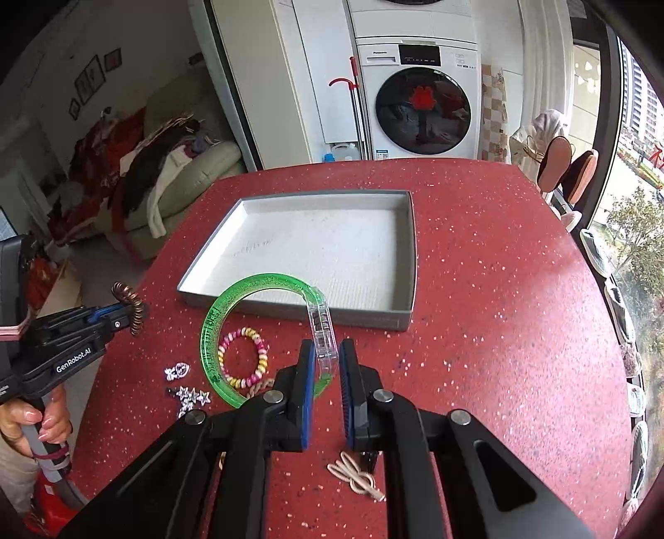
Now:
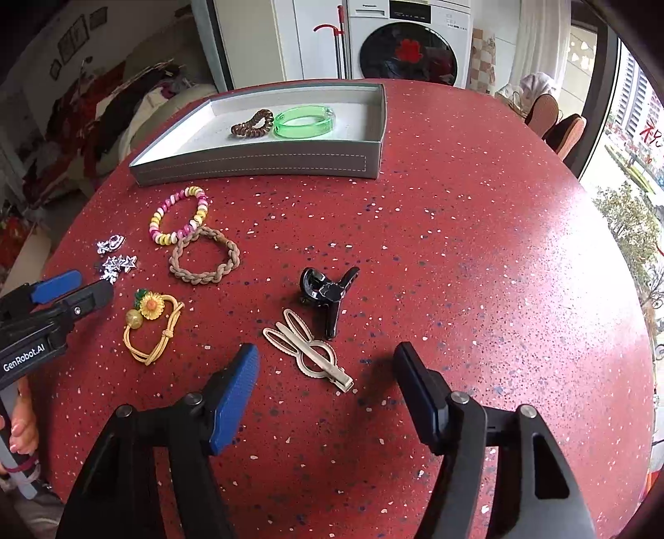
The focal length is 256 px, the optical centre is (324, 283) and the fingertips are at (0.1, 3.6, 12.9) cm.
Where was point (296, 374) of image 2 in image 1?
[350, 491]
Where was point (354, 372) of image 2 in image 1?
[384, 488]
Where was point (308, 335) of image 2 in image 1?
[357, 469]
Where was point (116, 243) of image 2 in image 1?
[183, 371]
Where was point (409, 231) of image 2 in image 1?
[429, 386]
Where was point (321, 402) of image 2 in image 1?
[365, 506]
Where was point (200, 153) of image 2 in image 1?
[249, 301]
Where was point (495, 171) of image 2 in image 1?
[510, 295]
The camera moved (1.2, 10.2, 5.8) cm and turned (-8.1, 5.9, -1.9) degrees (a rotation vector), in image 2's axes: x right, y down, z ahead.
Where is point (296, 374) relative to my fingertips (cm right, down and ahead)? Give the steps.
In image 1: (350, 491)
Lens distortion: too large to triangulate
Depth ≈ 12.4 cm
Right of the camera ≈ -1.4 cm
Down from the camera ≈ 4.7 cm
Offset = (right, down, depth) - fingertips = (-1.4, 4.7, 12.4) - (0.1, 3.6, 12.9) = (-1.5, 1.1, -0.5) cm
Would closing now pinch that exact spot? yes
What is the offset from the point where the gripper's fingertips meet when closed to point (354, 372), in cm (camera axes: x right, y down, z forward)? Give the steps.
In image 1: (384, 488)
Lens distortion: too large to triangulate
Depth ≈ 12.2 cm
Right of the camera ≈ 1.5 cm
Down from the camera ≈ 4.4 cm
Offset = (right, down, depth) - fingertips = (1.5, 4.4, 12.2) - (0.1, 3.6, 12.9) = (1.4, 0.8, -0.7) cm
Would closing now pinch that exact spot? yes
